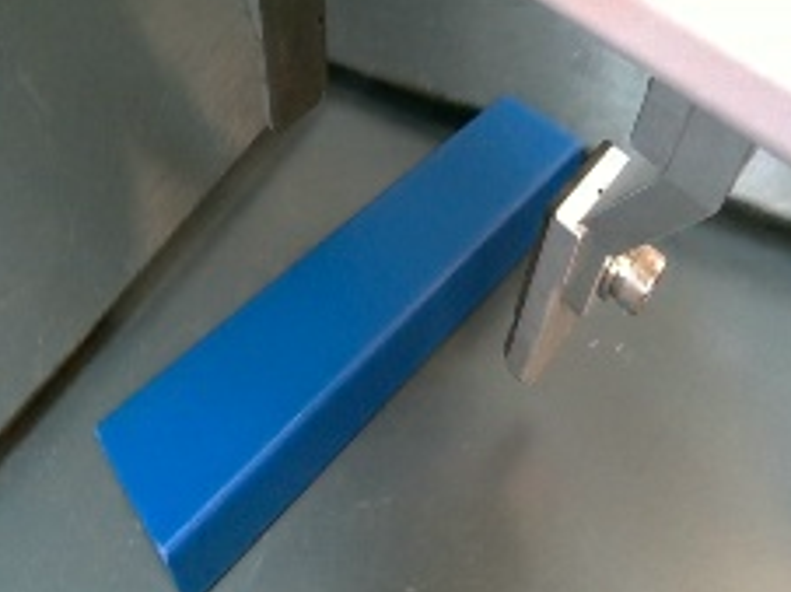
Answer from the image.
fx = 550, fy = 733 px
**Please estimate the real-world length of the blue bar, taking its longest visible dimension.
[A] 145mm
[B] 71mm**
[A] 145mm

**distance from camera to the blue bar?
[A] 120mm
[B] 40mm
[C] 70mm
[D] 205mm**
[A] 120mm

